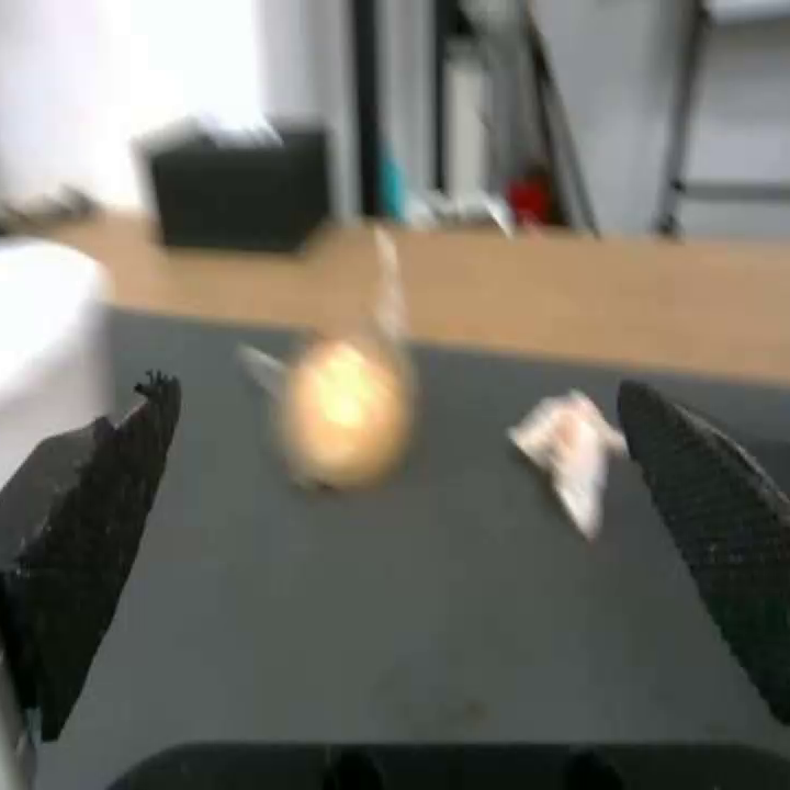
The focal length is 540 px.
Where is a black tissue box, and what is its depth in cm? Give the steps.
Pixel: (225, 193)
Endpoints: (154, 194), (327, 188)
Size in the image = sqrt((327 - 154)^2 + (194 - 188)^2) = 173 px
Physical size ≈ 20.7 cm
Depth = focal length * physical size / size in the image = 540 * 20.7 / 173 = 64.6 cm
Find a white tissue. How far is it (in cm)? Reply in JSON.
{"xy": [565, 435], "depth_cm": 30.1}
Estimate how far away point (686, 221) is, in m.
2.503
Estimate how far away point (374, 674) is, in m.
0.237
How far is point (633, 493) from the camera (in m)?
0.302
